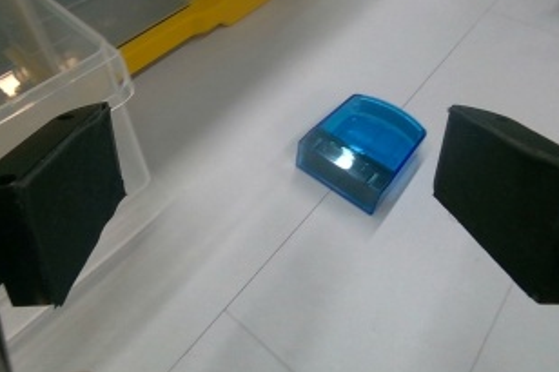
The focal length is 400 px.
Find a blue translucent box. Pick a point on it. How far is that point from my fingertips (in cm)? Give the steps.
Where the fingertips would meet: at (269, 142), depth ≈ 10.8 cm
Blue translucent box: at (358, 147), depth ≈ 20.1 cm
Ahead = object depth − fingertip depth = 20.1 − 10.8 = 9.3 cm
Right of the fingertips ≈ 5.0 cm
Down from the fingertips ≈ -0.2 cm
Straight-line distance = √(ahead² + right² + down²) = √(9.3² + 5.0² + (-0.2)²) = 10.6 cm
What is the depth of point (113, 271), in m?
0.188
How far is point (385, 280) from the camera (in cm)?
18.1
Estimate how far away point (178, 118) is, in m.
0.248
